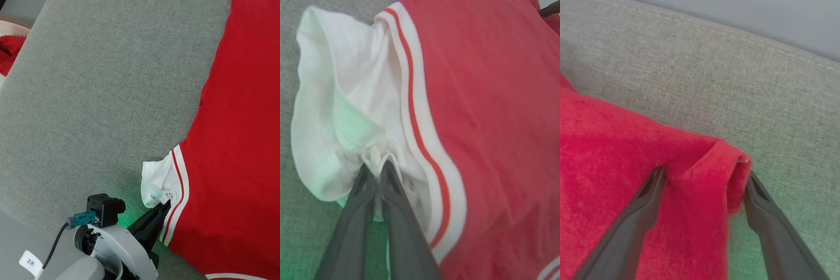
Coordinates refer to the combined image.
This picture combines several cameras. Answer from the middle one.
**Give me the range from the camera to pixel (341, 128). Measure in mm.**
81 millimeters.

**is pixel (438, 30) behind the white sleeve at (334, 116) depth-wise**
Yes.

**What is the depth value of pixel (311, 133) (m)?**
0.074 meters.

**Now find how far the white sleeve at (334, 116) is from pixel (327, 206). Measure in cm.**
3.9 centimeters.

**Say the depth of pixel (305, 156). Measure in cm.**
7.2 centimeters.

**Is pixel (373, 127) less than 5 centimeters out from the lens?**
No.

